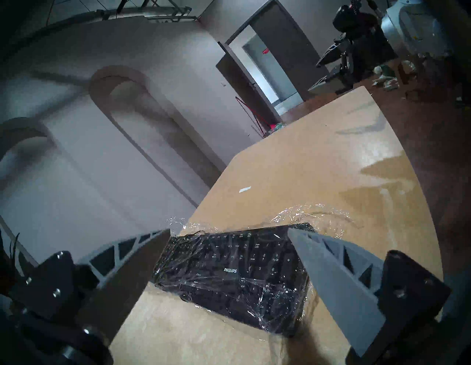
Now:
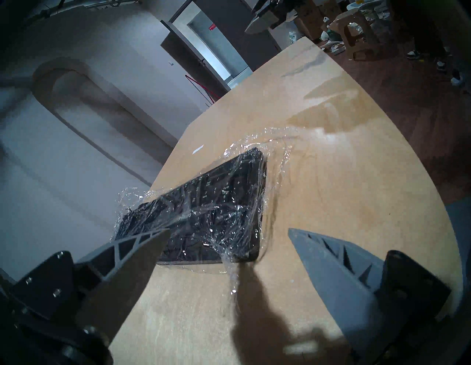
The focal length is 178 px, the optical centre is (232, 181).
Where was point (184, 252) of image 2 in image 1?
[227, 310]
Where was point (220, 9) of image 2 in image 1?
[275, 35]
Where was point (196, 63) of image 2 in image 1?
[247, 86]
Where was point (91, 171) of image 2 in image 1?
[136, 177]
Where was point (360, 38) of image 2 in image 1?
[413, 76]
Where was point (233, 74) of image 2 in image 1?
[281, 98]
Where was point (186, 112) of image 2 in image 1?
[231, 132]
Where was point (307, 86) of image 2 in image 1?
[364, 157]
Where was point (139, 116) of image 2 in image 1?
[188, 131]
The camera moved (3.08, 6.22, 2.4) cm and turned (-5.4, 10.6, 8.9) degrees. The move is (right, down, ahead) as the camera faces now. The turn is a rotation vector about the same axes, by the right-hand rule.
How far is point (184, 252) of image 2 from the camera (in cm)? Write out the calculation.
Same point in image 1: (227, 310)
Lens distortion: too large to triangulate
Depth by eye: about 20.5 cm
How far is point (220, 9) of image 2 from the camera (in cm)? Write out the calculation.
Same point in image 1: (275, 35)
Lens distortion: too large to triangulate
Depth by eye: about 292.3 cm
